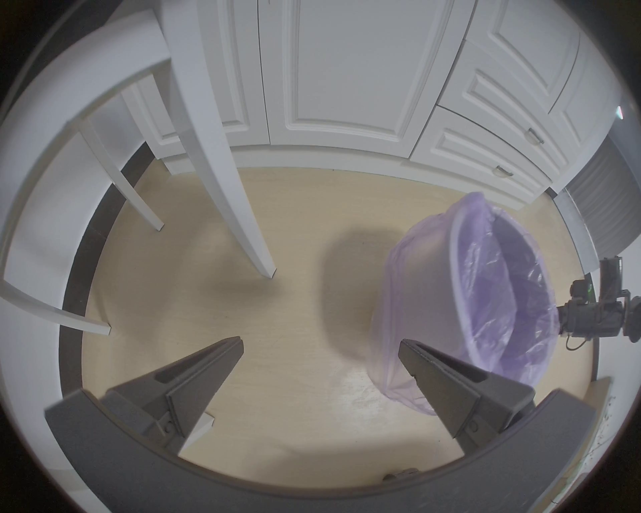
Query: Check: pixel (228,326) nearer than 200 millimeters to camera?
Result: Nope.
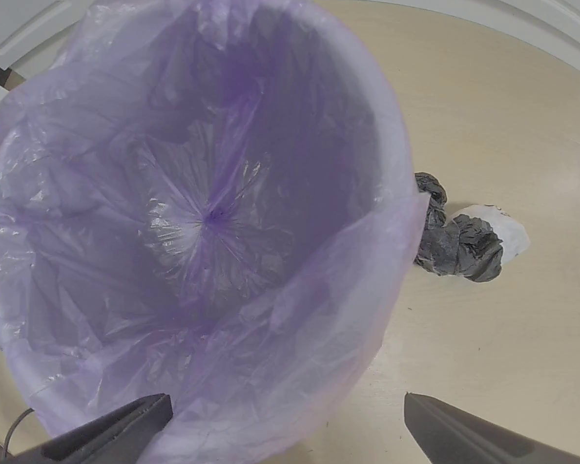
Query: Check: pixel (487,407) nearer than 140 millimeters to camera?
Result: Nope.
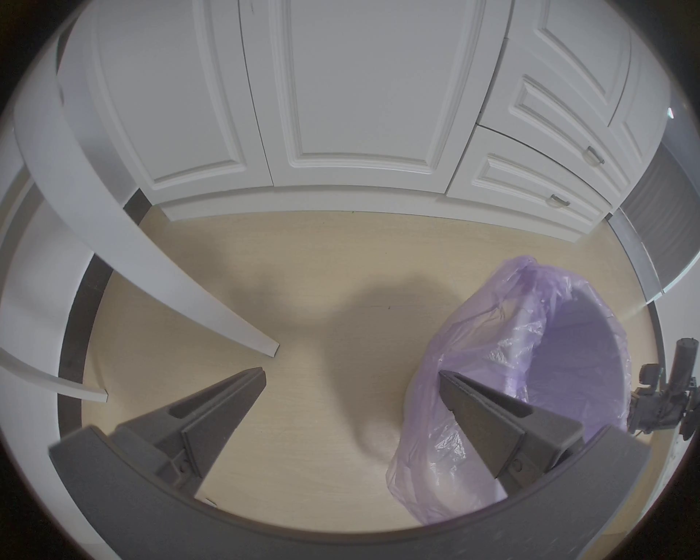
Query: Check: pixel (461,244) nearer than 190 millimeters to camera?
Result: Nope.
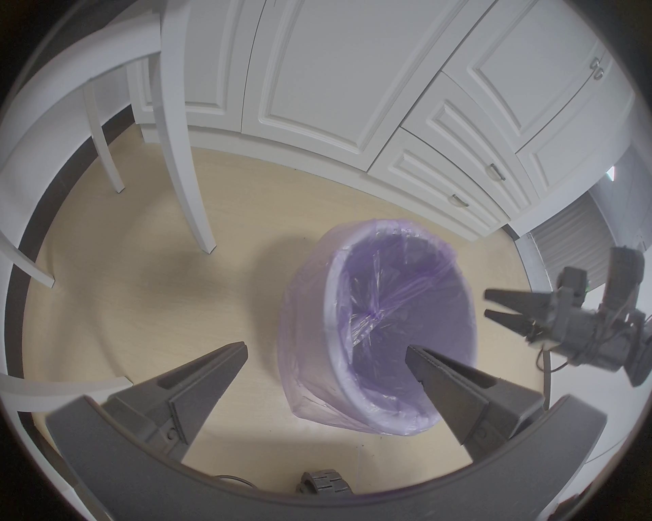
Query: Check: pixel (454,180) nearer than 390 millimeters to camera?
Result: Nope.
